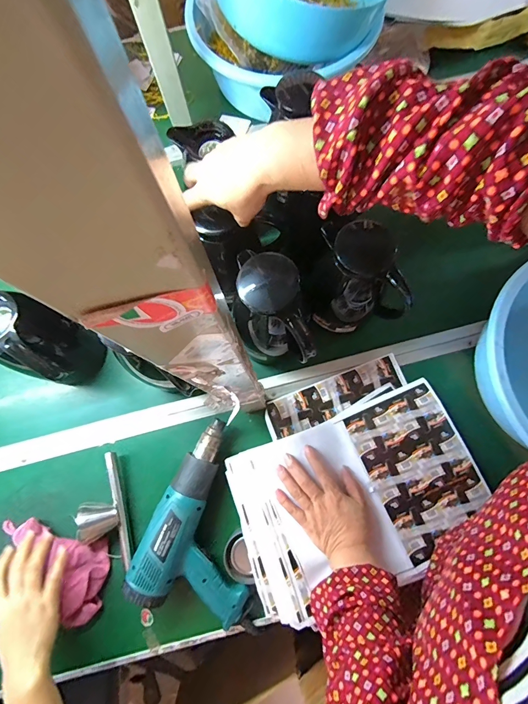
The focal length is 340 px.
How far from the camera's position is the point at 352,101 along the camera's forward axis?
26.7cm

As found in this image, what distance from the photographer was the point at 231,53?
641 millimetres

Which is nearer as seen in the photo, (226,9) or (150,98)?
(226,9)

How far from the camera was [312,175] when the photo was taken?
11.97 inches

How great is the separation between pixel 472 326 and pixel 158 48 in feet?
2.302

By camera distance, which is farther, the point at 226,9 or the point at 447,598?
the point at 226,9

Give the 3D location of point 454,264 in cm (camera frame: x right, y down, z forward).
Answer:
(33.0, -15.1, 58.9)

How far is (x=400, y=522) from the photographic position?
536 millimetres

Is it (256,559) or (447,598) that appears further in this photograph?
(256,559)

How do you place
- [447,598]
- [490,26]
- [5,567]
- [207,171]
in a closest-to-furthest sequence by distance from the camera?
1. [447,598]
2. [207,171]
3. [5,567]
4. [490,26]

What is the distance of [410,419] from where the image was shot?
1.881 ft

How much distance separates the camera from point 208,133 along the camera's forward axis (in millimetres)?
526

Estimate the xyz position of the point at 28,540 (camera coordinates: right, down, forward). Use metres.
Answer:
(-0.368, 0.295, 0.531)

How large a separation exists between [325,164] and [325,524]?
18.50 inches

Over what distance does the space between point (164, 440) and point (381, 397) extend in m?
0.392

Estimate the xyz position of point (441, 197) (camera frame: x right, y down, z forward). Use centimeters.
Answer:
(13.6, -11.8, 26.1)

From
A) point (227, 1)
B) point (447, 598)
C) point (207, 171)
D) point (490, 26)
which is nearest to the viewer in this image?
point (447, 598)

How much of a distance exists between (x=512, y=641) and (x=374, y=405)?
1.228ft

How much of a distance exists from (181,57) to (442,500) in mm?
1075

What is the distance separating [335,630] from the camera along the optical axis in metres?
0.407

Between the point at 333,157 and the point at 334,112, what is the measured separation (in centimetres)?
4.1

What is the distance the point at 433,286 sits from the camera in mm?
609

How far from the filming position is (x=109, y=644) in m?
0.539
